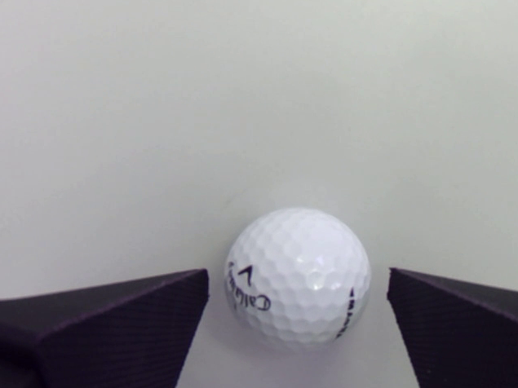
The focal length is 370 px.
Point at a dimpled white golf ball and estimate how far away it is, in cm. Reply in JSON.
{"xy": [298, 263], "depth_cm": 8.9}
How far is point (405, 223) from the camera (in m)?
0.126
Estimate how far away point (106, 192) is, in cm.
12.7
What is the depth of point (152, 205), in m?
0.128
